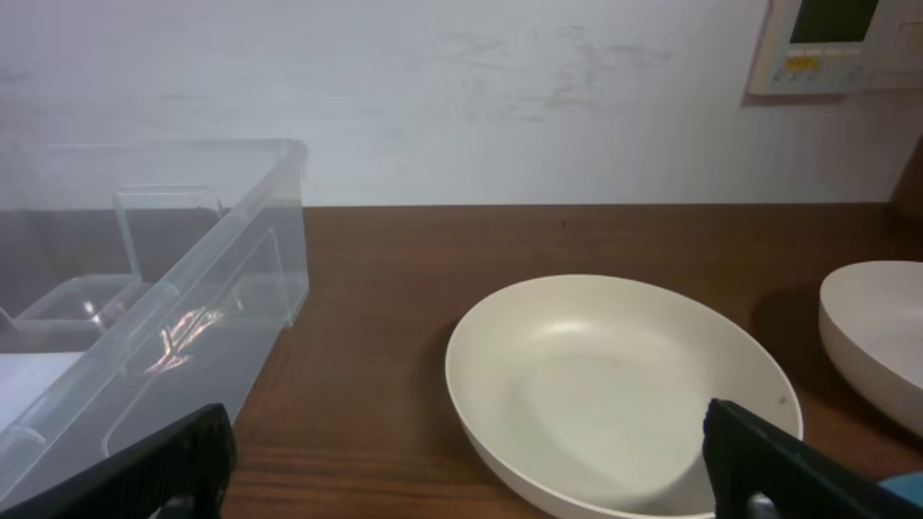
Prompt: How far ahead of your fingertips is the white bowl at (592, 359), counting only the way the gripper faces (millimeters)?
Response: Approximately 223 mm

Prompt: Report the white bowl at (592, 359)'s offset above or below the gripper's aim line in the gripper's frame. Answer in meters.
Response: 0.148 m down

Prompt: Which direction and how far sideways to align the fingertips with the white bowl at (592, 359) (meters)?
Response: 0.102 m right

